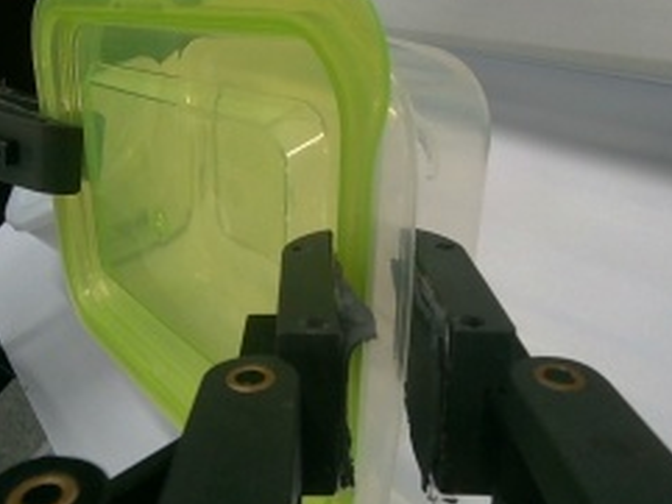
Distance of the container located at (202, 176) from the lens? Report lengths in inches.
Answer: 6.6 in
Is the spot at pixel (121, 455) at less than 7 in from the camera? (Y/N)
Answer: N
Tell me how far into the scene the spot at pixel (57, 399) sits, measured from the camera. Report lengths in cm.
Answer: 34.4 cm
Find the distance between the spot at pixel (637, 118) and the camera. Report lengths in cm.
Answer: 26.0 cm
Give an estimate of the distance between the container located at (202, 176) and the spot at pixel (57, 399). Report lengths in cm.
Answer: 24.0 cm
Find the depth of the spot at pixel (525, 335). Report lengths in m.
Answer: 0.232 m
